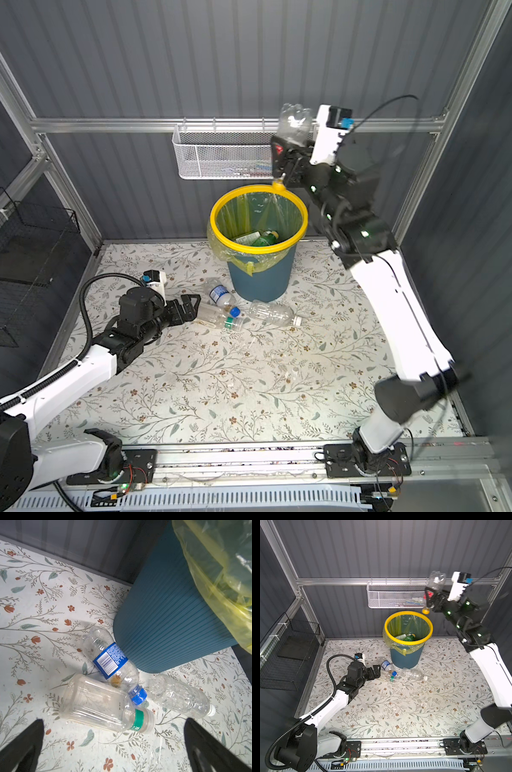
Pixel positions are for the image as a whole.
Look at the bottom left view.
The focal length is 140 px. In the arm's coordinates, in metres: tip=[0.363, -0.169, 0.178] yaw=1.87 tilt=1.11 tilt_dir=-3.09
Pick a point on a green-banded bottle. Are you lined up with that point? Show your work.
Green-banded bottle: at (99, 705)
Spot straight below the gripper: (66, 738)
Gap right in the picture ≈ 0.027 m
Gap up in the picture ≈ 0.034 m
Picture right, in the arm's axes = (cos(yaw), sin(yaw)) = (cos(1.87), sin(1.87)) = (-0.295, 0.956)
Picture up, in the arm's axes = (-sin(yaw), cos(yaw)) = (-0.956, -0.295)
Move = gap right * picture right + gap up * picture up = 0.027 * (-0.295, 0.956) + 0.034 * (-0.956, -0.295) = (-0.040, 0.016) m
New position = tip + move = (0.363, -0.169) + (-0.040, 0.016) = (0.323, -0.153) m
Length of the move = sqrt((-0.040)^2 + 0.016^2) = 0.043 m
Lined up (within 0.02 m)? 0.043 >= 0.02, so no
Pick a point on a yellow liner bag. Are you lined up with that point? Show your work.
Yellow liner bag: at (239, 574)
Spot straight below the gripper: (66, 738)
Gap right in the picture ≈ 0.079 m
Gap up in the picture ≈ 0.101 m
Picture right, in the arm's axes = (cos(yaw), sin(yaw)) = (cos(1.87), sin(1.87)) = (-0.295, 0.956)
Picture up, in the arm's axes = (-sin(yaw), cos(yaw)) = (-0.956, -0.295)
Move = gap right * picture right + gap up * picture up = 0.079 * (-0.295, 0.956) + 0.101 * (-0.956, -0.295) = (-0.120, 0.046) m
New position = tip + move = (0.363, -0.169) + (-0.120, 0.046) = (0.243, -0.123) m
Length of the move = sqrt((-0.120)^2 + 0.046^2) = 0.129 m
Lined up (within 0.02 m)? 0.129 >= 0.02, so no
